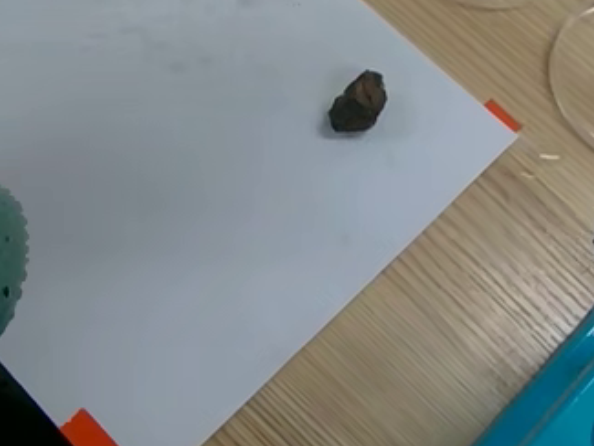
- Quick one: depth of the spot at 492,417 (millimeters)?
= 263
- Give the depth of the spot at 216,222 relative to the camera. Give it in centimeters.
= 29.0
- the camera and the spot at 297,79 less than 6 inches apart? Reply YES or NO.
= NO
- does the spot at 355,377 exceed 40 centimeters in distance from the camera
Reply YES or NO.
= NO
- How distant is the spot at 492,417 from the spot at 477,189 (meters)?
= 0.093
